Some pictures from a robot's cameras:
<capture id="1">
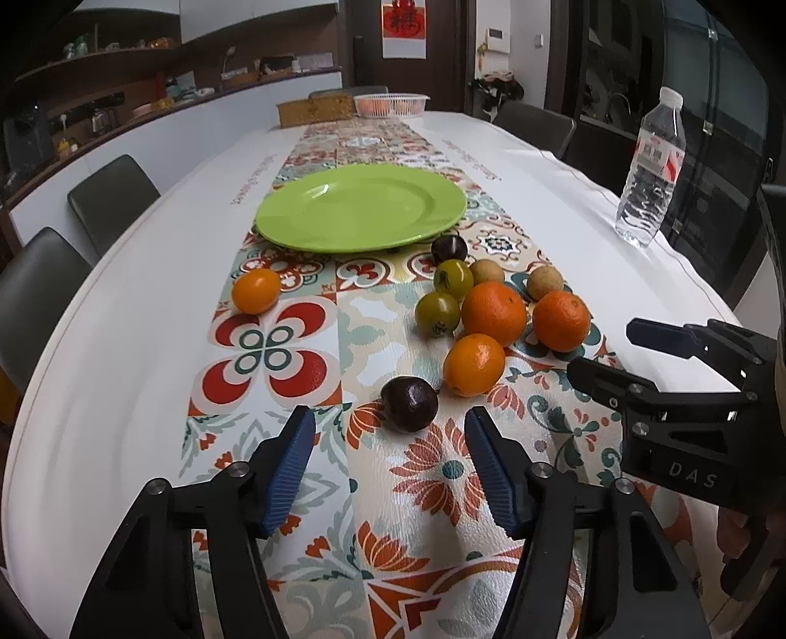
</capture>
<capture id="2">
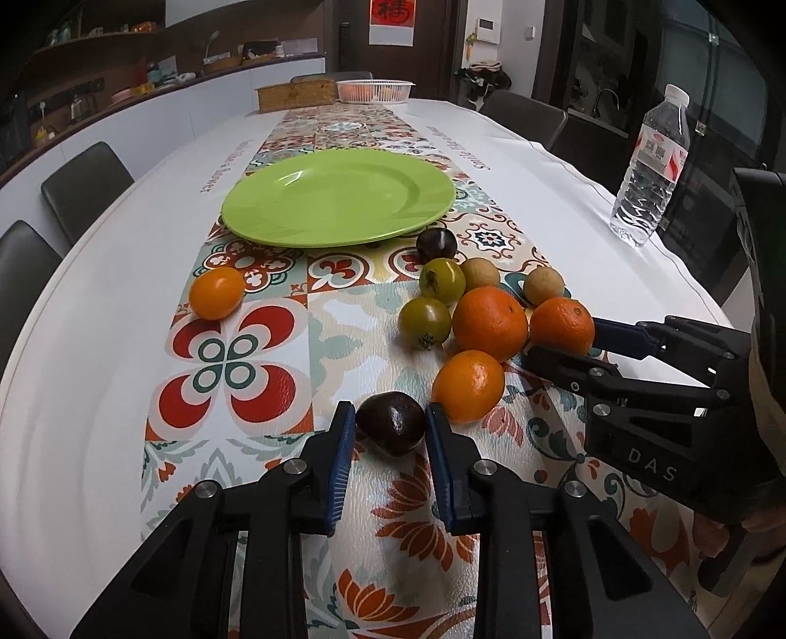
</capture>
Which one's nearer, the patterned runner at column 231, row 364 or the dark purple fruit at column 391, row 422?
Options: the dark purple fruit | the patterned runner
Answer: the dark purple fruit
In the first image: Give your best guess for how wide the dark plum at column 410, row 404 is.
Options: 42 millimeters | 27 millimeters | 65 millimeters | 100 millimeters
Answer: 27 millimeters
